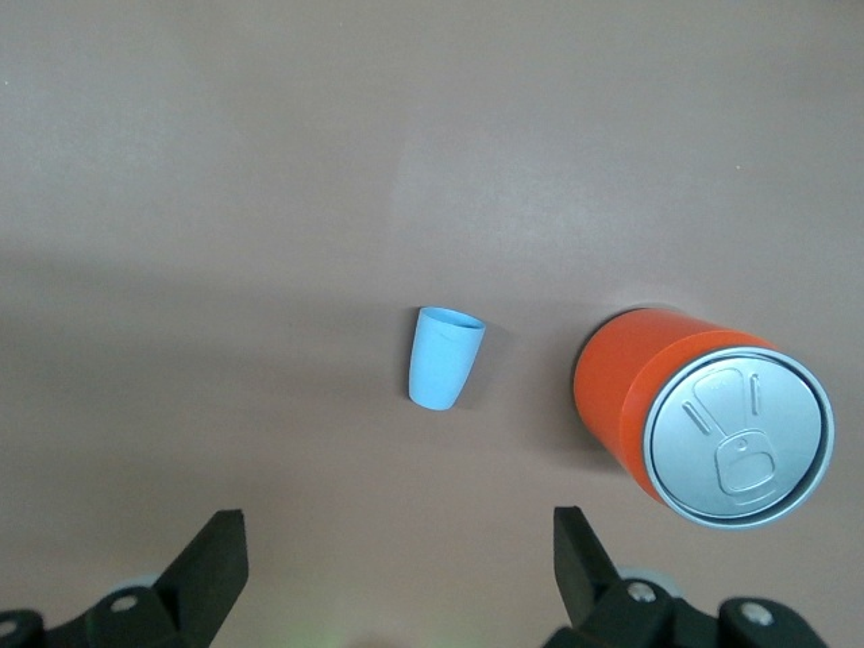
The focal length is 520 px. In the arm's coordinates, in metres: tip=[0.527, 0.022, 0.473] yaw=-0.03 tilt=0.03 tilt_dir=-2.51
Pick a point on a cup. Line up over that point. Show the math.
Cup: pixel (448, 336)
Where the gripper would land: (432, 328)
Offset right in the picture: about 0.018 m
Offset up in the picture: about -0.008 m
Picture right, in the arm's axes = (cos(yaw), sin(yaw)) = (cos(-0.03), sin(-0.03)) = (1.000, -0.030)
Picture up, in the arm's axes = (-sin(yaw), cos(yaw)) = (0.030, 1.000)
Move = offset right * picture right + offset up * picture up = 0.018 * (1.000, -0.030) + (-0.008) * (0.030, 1.000) = (0.018, -0.009) m
New position = tip + move = (0.527, 0.022) + (0.018, -0.009) = (0.545, 0.013) m
Length of the move = sqrt(0.018^2 + (-0.009)^2) = 0.02012 m
Already lined up (within 0.02 m)? 0.02012 >= 0.02, so no
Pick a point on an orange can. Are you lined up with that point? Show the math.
Orange can: pixel (718, 421)
Where the gripper would land: (432, 328)
Offset right in the picture: about 0.246 m
Offset up in the picture: about -0.061 m
Picture right, in the arm's axes = (cos(yaw), sin(yaw)) = (cos(-0.03), sin(-0.03)) = (1.000, -0.030)
Picture up, in the arm's axes = (-sin(yaw), cos(yaw)) = (0.030, 1.000)
Move = offset right * picture right + offset up * picture up = 0.246 * (1.000, -0.030) + (-0.061) * (0.030, 1.000) = (0.244, -0.068) m
New position = tip + move = (0.527, 0.022) + (0.244, -0.068) = (0.771, -0.046) m
Length of the move = sqrt(0.244^2 + (-0.068)^2) = 0.253 m
Lined up (within 0.02 m)? 0.253 >= 0.02, so no
